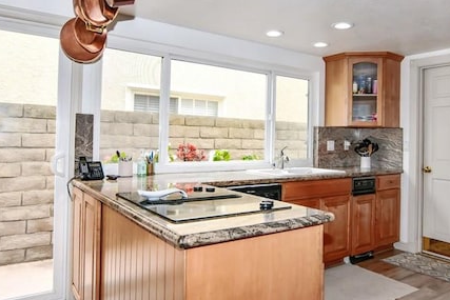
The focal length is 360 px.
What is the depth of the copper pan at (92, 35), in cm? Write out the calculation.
Edge pixels: (73, 27), (106, 41)
Actual size ≈ 20.8 cm
Size in the image = √((106 - 73)² + (41 - 27)²) = 36 px
Distance from the camera = focal length × actual size / size in the image = 360 × 20.8 / 36 = 208.0 cm
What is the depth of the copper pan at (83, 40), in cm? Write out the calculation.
Edge pixels: (59, 39), (107, 39)
Actual size ≈ 27.7 cm
Size in the image = 107 - 59 = 48 px
Distance from the camera = focal length × actual size / size in the image = 360 × 27.7 / 48 = 207.8 cm
